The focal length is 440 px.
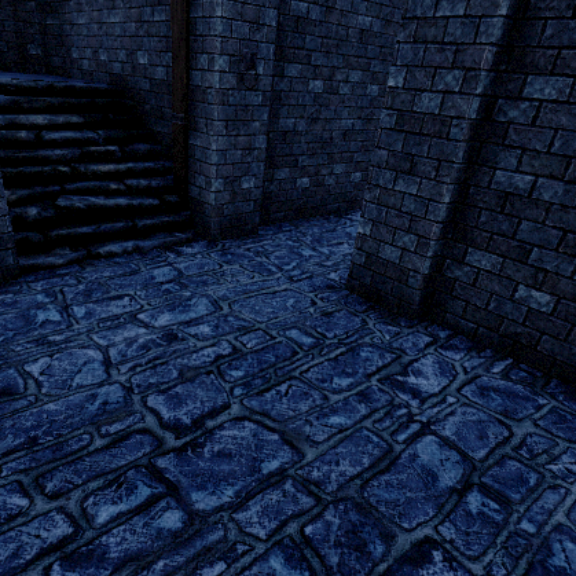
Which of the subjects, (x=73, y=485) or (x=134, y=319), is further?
(x=134, y=319)

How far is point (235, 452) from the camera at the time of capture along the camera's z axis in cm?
293

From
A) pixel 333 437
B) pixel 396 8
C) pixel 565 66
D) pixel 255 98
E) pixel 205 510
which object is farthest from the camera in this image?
pixel 396 8

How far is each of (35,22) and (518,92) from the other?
32.3ft

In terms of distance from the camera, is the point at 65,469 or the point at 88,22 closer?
the point at 65,469

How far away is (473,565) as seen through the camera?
7.91 ft

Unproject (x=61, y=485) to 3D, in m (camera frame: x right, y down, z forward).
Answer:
(-1.41, 1.23, 2.48)

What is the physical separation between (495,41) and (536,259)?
1873 mm

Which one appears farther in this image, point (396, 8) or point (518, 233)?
point (396, 8)

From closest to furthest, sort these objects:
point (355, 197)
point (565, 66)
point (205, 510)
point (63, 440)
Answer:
point (205, 510), point (63, 440), point (565, 66), point (355, 197)

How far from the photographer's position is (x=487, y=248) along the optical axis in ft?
15.1

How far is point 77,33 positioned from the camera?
29.1 ft

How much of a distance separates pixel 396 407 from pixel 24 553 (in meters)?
2.80

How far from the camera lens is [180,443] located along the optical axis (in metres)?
2.94

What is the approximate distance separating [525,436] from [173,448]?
2.72m

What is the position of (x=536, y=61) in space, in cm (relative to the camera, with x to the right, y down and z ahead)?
(201, -182, 407)

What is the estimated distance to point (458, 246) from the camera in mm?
4805

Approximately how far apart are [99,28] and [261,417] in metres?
8.11

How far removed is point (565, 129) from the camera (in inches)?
158

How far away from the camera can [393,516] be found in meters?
2.64

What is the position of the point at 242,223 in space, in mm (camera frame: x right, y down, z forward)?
(-758, -978, 7100)

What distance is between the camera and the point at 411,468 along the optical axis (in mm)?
3035

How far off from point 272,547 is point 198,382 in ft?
5.20
